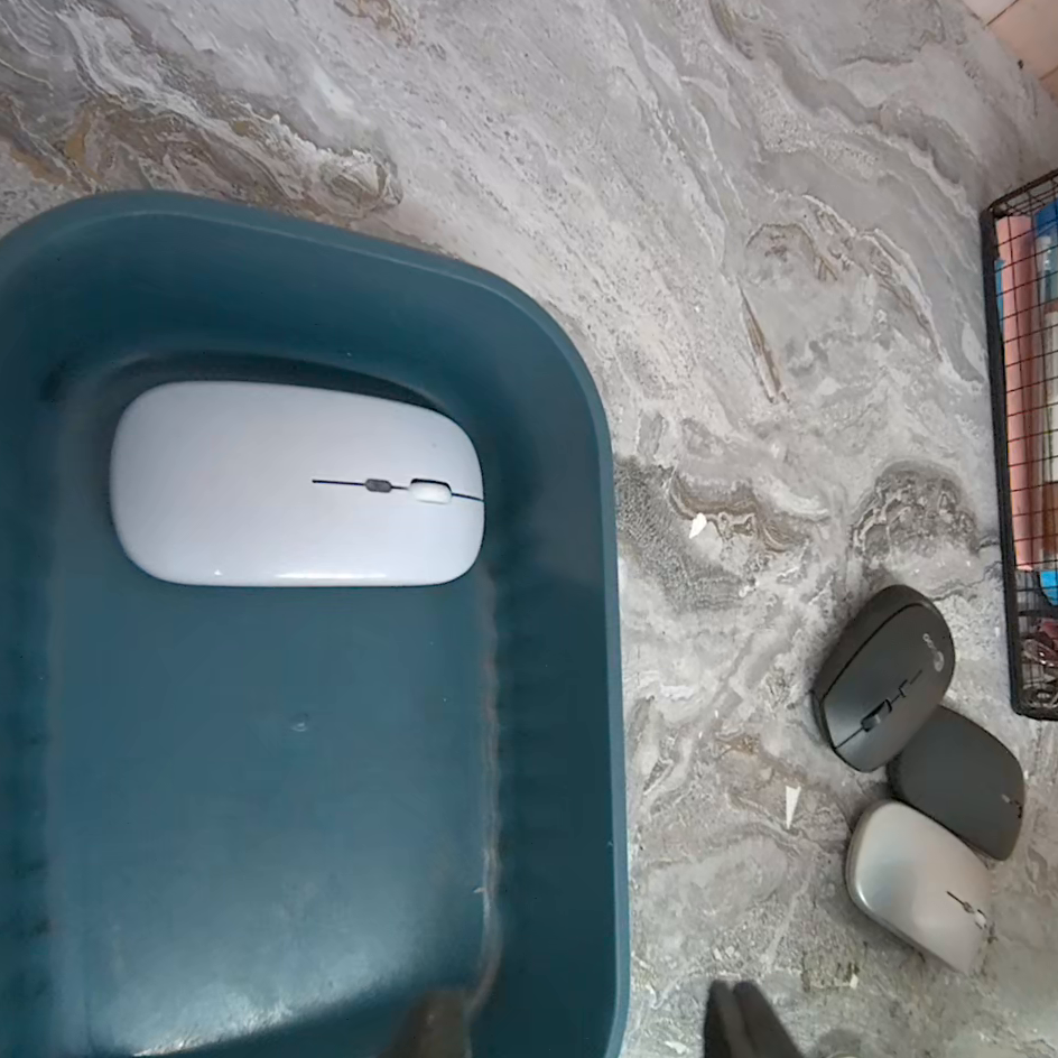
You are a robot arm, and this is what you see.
Pushing the white mouse leftward: does that bring it nearer the image centre?
No.

Would the right arm have the shorter reach to the teal storage box at pixel column 275, row 780, if arms stood at the photo's left and right edges?
No.

